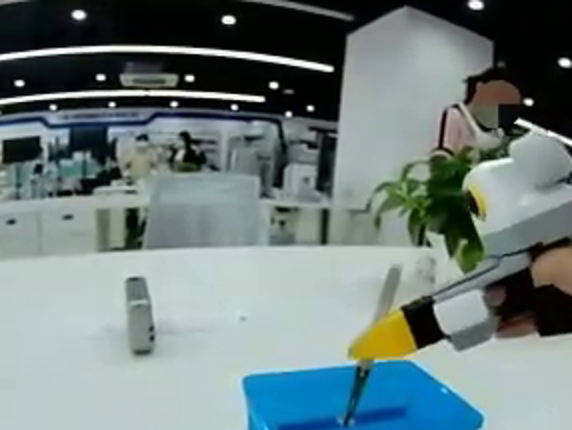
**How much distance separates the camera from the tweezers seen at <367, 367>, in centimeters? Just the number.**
27.4

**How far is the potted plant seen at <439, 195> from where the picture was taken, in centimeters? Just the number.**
75.7

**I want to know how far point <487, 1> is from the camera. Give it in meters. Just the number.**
3.043

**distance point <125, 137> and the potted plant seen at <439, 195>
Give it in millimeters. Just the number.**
5035

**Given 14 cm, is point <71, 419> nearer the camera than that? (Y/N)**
N

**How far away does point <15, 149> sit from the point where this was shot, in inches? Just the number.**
177.1

